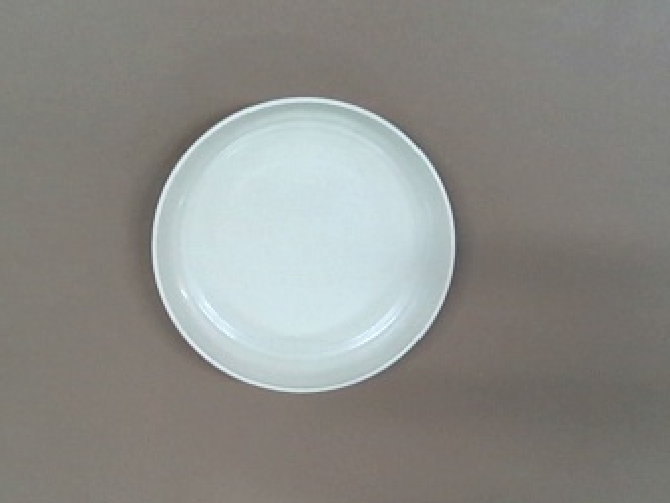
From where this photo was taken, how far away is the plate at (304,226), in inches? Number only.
20.6

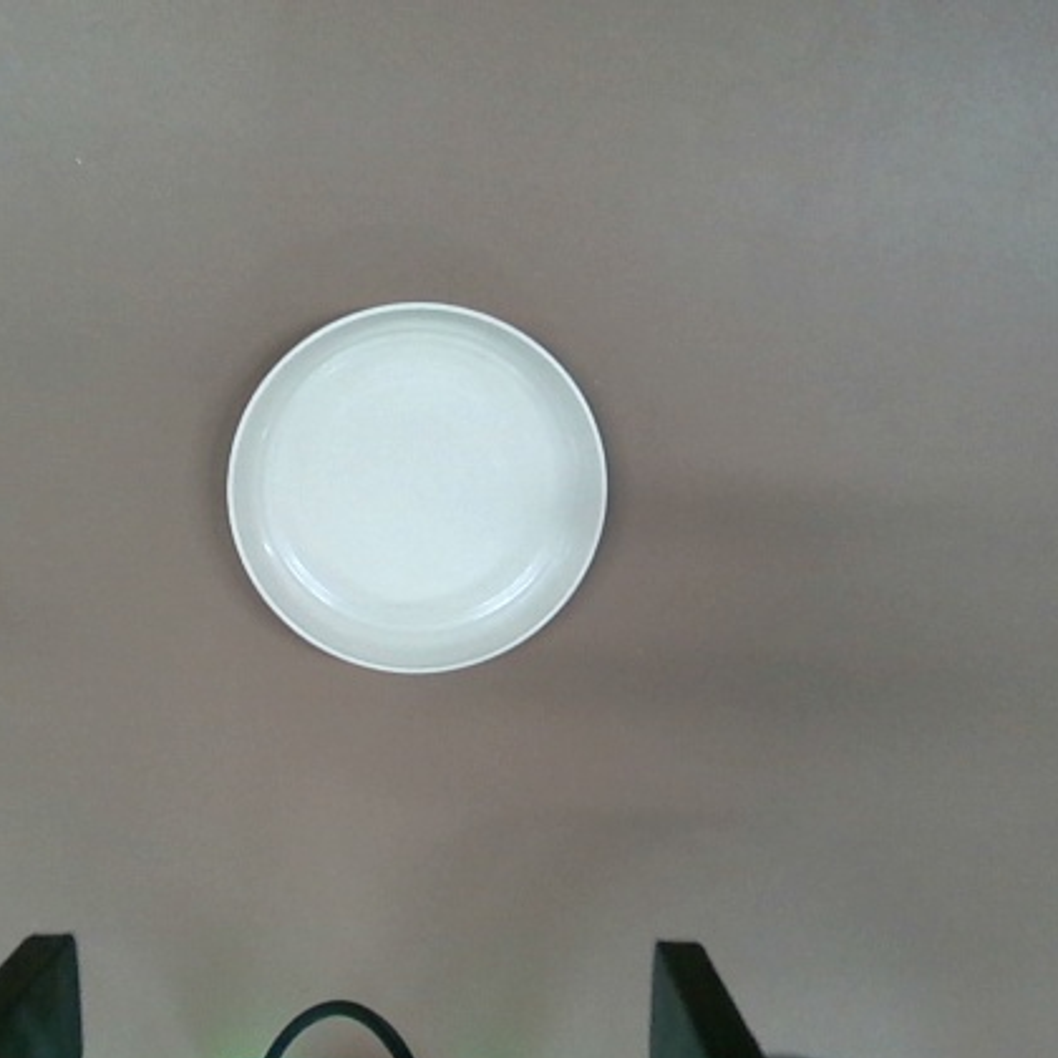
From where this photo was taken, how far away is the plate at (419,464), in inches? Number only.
20.6

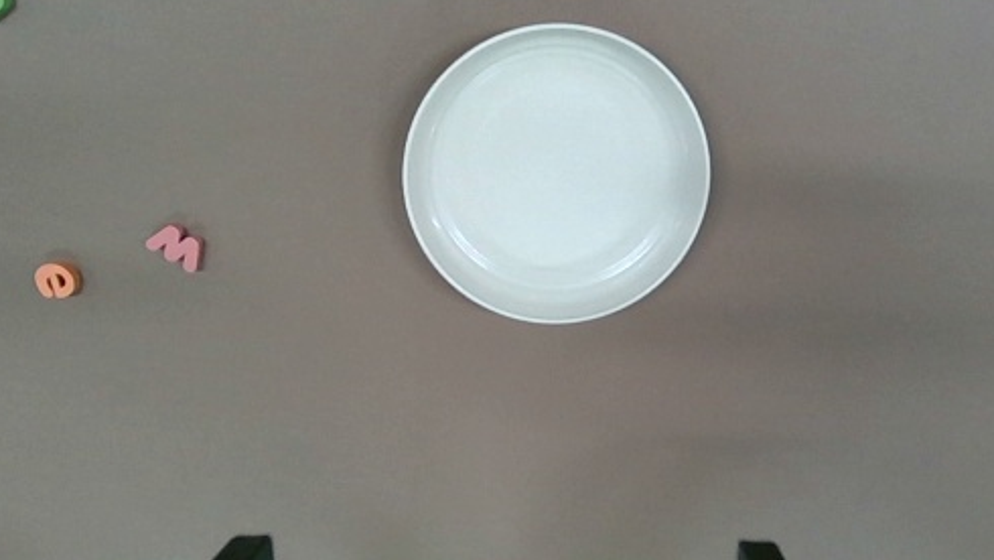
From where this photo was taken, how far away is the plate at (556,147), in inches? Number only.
20.4

